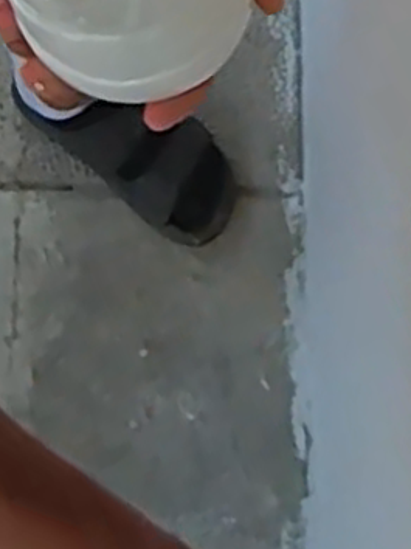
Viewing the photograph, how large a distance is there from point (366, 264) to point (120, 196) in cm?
27.3

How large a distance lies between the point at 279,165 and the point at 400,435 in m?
0.33

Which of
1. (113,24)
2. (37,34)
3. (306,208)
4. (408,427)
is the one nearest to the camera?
(113,24)

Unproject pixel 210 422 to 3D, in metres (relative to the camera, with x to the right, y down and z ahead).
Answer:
(0.004, 0.152, 1.070)

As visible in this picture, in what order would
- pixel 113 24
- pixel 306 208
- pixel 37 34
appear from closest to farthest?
pixel 113 24, pixel 37 34, pixel 306 208

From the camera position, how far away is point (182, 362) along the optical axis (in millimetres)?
1088

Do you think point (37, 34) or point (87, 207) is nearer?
point (37, 34)

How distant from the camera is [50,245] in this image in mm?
1109

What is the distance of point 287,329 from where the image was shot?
110.1 cm

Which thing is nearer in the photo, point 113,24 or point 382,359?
point 113,24

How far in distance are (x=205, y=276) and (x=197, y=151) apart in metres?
0.14

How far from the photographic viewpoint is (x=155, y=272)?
3.649 feet

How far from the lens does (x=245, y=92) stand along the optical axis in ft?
3.82

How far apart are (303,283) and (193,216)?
5.45 inches

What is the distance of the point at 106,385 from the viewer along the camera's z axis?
1.08 metres

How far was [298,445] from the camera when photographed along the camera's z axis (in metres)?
1.06

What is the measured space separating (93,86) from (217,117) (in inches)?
32.09

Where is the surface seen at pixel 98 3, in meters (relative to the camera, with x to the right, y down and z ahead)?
(-0.030, -0.077, 0.288)

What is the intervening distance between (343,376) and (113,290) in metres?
0.26

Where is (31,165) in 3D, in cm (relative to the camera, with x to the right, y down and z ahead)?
(-19.3, -12.2, 113.4)

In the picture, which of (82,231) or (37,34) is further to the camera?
(82,231)

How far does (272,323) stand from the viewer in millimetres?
1097

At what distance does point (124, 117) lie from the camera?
1.05m
